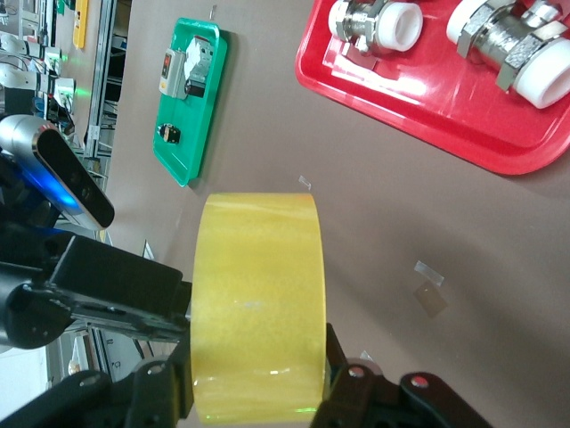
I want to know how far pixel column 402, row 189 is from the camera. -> 0.359 metres
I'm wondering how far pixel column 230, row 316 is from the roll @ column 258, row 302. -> 0.011 metres
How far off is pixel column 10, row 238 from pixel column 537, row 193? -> 0.365 metres
